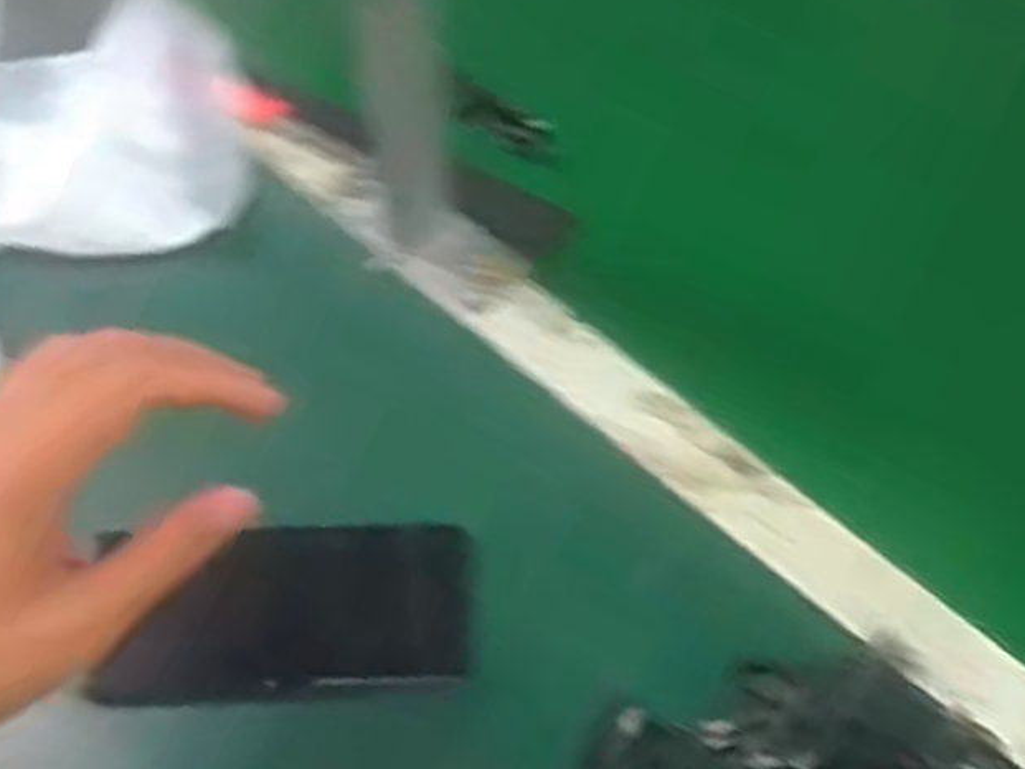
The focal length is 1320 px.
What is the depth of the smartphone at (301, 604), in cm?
54.3
